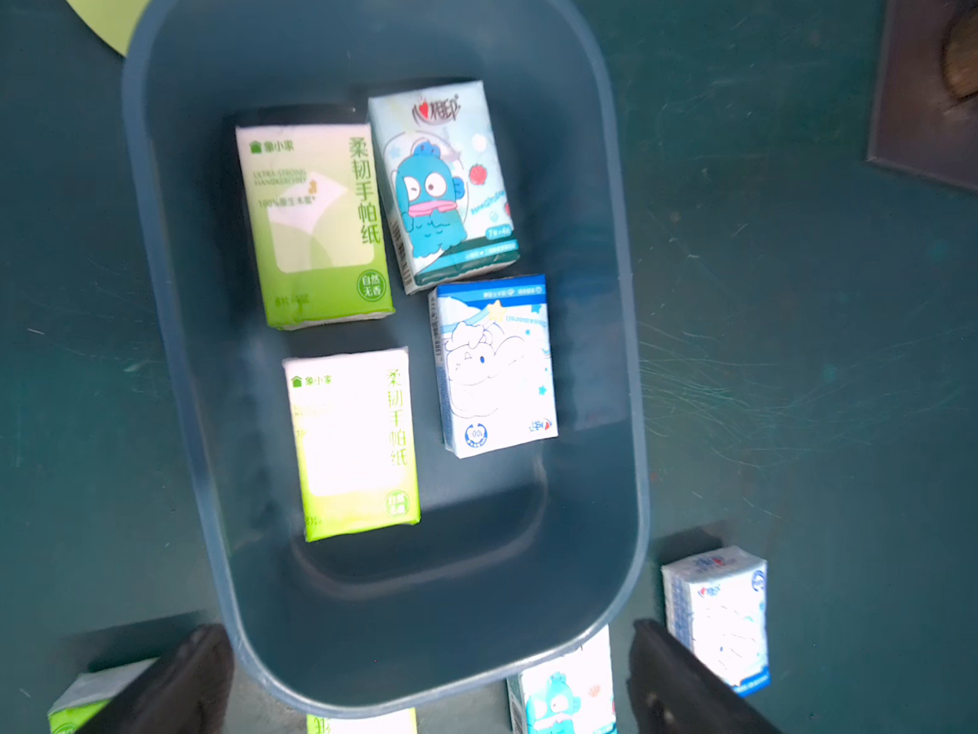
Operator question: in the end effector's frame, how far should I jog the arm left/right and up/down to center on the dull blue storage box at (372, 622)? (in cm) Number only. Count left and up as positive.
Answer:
2.8, -9.9
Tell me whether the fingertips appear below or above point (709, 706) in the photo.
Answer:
above
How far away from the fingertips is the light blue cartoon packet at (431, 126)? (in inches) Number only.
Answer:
6.6
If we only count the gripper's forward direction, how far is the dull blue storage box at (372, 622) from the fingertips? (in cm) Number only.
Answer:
6.8
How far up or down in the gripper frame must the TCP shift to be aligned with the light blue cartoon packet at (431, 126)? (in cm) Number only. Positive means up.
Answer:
9.6
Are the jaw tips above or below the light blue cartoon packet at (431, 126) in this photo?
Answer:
below
